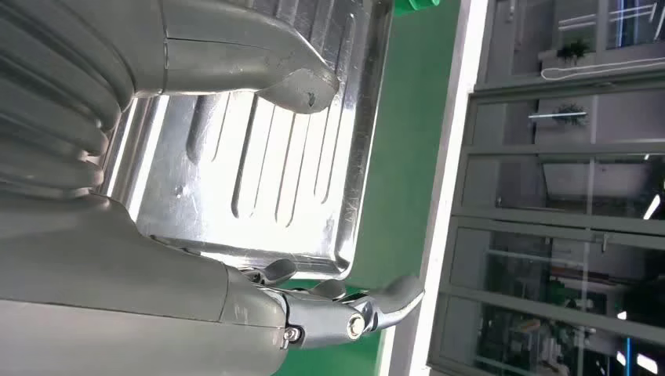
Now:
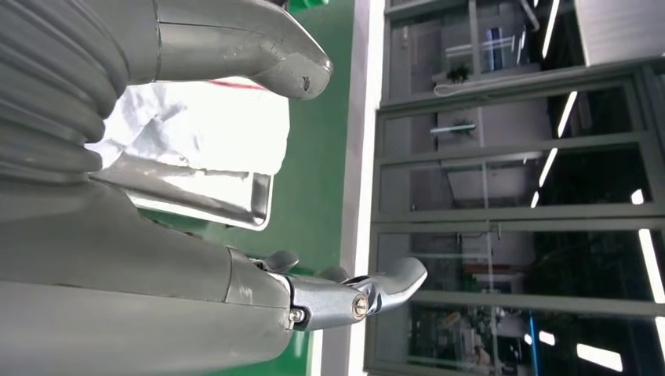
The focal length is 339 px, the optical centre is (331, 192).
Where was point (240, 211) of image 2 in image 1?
[324, 255]
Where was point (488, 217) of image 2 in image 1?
[590, 225]
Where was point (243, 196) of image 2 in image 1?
[328, 238]
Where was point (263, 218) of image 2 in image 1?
[346, 260]
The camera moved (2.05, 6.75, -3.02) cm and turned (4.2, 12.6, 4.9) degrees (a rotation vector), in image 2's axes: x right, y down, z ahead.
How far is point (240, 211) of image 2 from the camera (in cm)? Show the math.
In image 1: (324, 255)
Lens distortion: small
With the camera's turn undone = (324, 255) rotated by (-4.2, -12.6, -4.9) degrees = (254, 287)
Parallax in y = 287 - 211 = 76 px
Pixels from centre = 287 - 192 = 95 px
Depth = (focal length × move down - pixels from centre × move ahead) / parallax = (339 × 6.75 - 95 × (-3.02)) / 76 = (2288.25 - (-286.9)) / 76 = 2575.15 / 76 = 33.9 cm
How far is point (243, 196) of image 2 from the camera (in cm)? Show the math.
In image 1: (328, 238)
Lens distortion: small
With the camera's turn undone = (328, 238) rotated by (-4.2, -12.6, -4.9) degrees = (257, 269)
Parallax in y = 269 - 196 = 73 px
Pixels from centre = 269 - 192 = 77 px
Depth = (focal length × move down - pixels from centre × move ahead) / parallax = (339 × 6.75 - 77 × (-3.02)) / 73 = (2288.25 - (-232.54)) / 73 = 2520.79 / 73 = 34.5 cm
